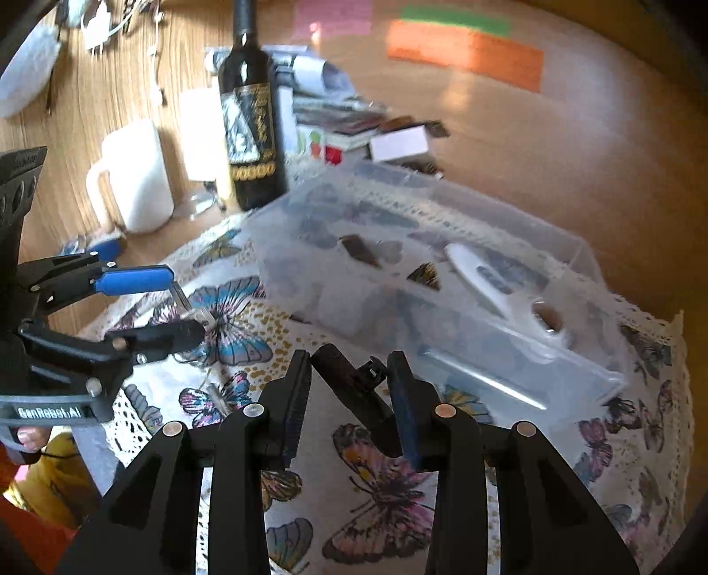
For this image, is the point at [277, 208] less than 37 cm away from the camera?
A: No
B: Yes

B

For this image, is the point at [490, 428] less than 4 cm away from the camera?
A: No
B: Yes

A

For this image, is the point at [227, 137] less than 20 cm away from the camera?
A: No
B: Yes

A

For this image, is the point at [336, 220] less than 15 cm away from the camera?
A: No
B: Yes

A

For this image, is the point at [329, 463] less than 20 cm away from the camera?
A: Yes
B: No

A

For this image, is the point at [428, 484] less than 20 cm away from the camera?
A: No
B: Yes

B

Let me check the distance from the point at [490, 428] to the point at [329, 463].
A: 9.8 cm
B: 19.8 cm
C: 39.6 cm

A

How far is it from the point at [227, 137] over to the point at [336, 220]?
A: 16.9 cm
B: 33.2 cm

A

